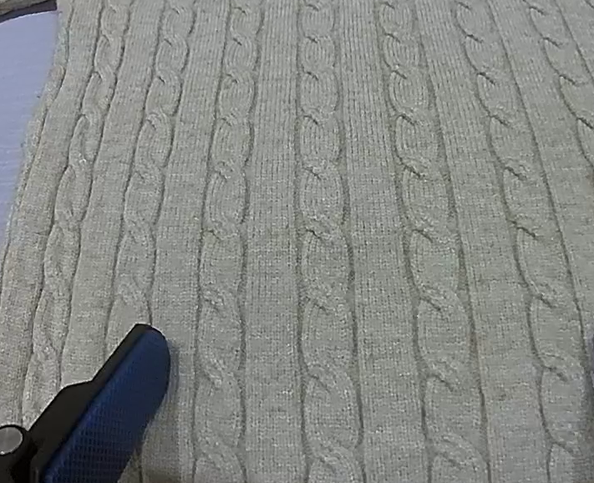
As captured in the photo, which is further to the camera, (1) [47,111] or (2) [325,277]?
(1) [47,111]

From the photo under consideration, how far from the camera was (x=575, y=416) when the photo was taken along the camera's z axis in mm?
94

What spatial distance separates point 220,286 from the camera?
0.394 feet

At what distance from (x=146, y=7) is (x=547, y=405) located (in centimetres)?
18.4

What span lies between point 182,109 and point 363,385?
0.095 m

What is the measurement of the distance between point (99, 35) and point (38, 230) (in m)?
0.080

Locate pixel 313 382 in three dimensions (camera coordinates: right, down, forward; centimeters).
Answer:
(0.3, 3.0, 10.7)

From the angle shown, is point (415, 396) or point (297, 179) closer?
point (415, 396)

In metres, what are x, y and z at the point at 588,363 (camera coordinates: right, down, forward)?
(0.063, 0.028, 0.098)

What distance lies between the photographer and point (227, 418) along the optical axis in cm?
10.6

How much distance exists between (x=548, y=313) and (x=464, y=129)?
56 millimetres

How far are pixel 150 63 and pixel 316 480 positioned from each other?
136 millimetres

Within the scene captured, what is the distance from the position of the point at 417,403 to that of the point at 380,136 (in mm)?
70

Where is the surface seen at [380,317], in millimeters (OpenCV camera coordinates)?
(18, 17, 112)

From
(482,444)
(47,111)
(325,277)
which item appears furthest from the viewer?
(47,111)

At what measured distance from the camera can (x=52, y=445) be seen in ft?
0.243

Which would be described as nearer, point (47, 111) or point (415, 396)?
point (415, 396)

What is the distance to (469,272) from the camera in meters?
0.113

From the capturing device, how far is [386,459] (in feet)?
0.320

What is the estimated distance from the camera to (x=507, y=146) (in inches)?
5.03

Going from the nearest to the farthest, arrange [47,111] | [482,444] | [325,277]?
[482,444], [325,277], [47,111]

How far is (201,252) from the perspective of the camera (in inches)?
4.95

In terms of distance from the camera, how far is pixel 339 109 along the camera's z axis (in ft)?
0.470
